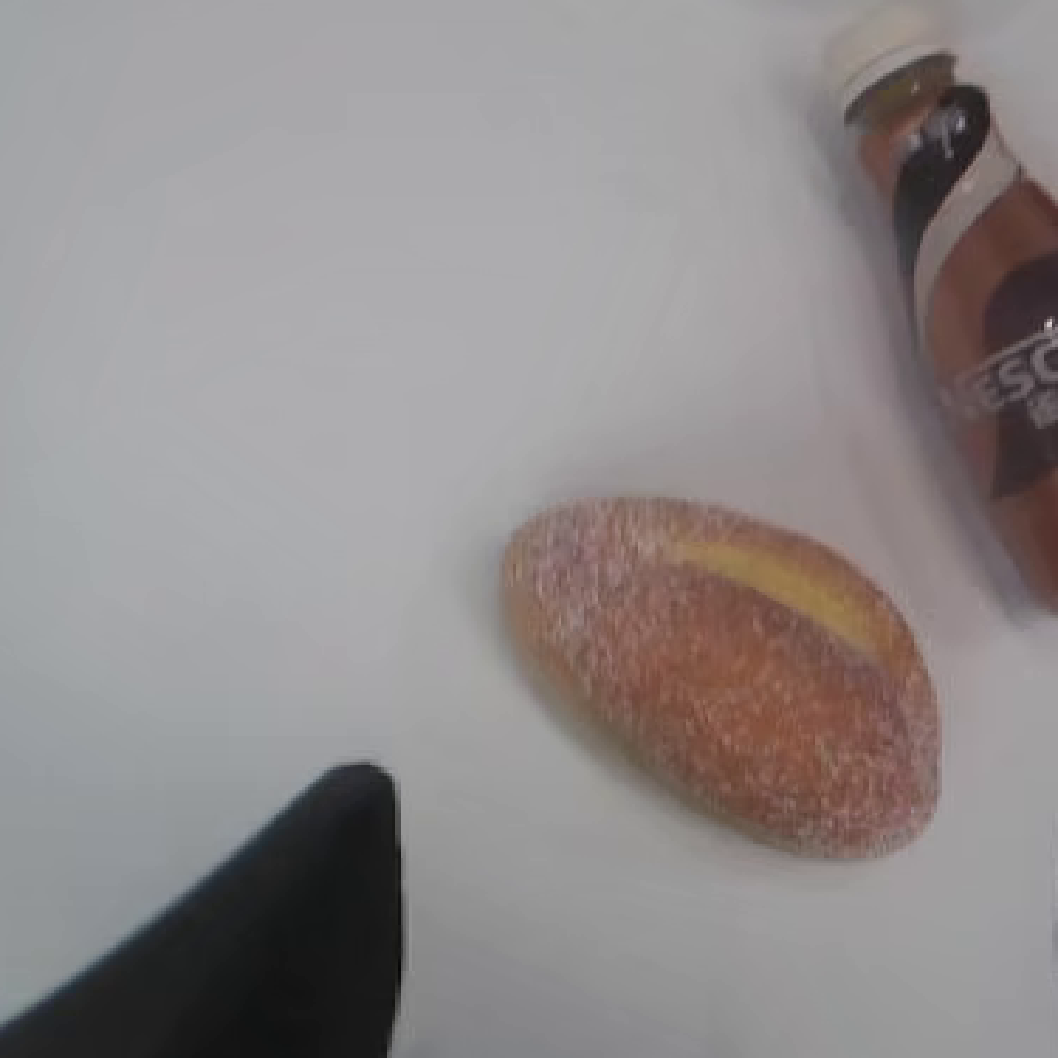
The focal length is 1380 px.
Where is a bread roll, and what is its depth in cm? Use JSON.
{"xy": [726, 670], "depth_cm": 28.1}
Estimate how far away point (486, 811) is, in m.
0.319
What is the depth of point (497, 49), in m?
0.361
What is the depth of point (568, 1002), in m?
0.315
